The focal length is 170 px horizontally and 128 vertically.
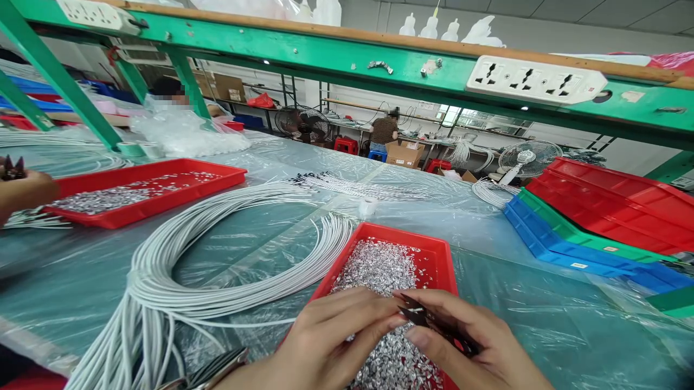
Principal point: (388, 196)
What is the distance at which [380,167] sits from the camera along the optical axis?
3.569 feet

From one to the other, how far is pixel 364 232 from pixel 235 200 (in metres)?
0.41

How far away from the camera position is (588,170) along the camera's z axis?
0.51 m

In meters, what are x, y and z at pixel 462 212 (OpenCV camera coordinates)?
(0.320, 0.092, 0.731)

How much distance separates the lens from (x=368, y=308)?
0.403 feet

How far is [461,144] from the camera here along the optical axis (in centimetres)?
250.2

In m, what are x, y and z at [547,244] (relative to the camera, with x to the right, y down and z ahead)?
(0.480, 0.191, 0.511)

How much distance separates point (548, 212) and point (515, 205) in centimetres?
17.6

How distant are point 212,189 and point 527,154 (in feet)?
6.63

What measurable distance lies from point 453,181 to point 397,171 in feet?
1.18

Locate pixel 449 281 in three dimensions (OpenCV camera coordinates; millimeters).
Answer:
(125, 230, 344)

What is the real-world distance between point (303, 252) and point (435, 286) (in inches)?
12.71

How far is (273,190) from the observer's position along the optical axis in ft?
2.00

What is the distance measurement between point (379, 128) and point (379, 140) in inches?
8.24

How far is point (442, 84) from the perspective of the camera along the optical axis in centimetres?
29.2

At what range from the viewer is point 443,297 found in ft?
0.45

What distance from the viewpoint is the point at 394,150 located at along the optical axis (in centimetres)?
159.2

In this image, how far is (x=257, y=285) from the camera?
283mm

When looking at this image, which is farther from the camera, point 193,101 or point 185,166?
point 193,101
